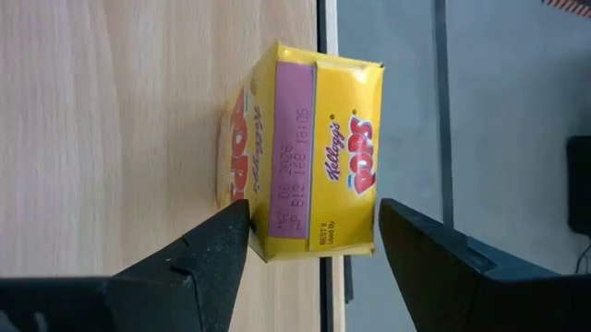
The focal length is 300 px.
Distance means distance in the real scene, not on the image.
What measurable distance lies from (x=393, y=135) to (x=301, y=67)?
1.338 metres

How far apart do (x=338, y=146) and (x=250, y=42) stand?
0.481 ft

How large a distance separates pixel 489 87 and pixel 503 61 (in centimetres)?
18.8

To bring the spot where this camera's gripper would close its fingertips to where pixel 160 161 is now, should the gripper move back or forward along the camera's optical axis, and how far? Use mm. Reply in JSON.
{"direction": "forward", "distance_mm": 81}

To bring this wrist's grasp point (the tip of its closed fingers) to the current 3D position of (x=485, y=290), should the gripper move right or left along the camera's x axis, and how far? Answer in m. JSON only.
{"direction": "right", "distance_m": 0.026}

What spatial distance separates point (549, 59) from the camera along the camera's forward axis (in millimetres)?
1773

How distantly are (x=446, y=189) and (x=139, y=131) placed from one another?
1540 millimetres

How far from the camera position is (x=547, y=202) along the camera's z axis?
5.761 ft

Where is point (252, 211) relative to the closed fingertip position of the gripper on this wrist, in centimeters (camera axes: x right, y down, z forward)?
(-2.6, -0.1, 0.0)

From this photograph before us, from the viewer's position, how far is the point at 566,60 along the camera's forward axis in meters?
1.830

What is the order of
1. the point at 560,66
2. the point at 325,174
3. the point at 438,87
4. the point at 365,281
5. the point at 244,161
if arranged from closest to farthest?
1. the point at 325,174
2. the point at 244,161
3. the point at 365,281
4. the point at 438,87
5. the point at 560,66

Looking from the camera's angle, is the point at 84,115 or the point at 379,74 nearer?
the point at 379,74

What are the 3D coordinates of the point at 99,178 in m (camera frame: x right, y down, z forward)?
(-0.117, 0.008, 0.178)

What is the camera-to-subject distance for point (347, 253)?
10.1 cm

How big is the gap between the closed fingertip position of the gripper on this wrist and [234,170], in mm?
51

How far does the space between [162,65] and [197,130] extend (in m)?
0.046

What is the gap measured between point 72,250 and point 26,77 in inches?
3.99

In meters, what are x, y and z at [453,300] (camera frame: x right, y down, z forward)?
(0.035, 0.030, 0.066)

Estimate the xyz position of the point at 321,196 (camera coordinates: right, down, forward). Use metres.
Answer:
(0.009, 0.011, 0.098)

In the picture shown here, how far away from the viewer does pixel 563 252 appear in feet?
5.936

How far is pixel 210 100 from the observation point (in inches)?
7.97

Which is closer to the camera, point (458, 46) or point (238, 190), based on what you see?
point (238, 190)

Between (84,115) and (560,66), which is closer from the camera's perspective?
(84,115)

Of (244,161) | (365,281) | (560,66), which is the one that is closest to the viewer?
(244,161)

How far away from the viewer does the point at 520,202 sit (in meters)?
1.670

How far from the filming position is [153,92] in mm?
190

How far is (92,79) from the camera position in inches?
6.99
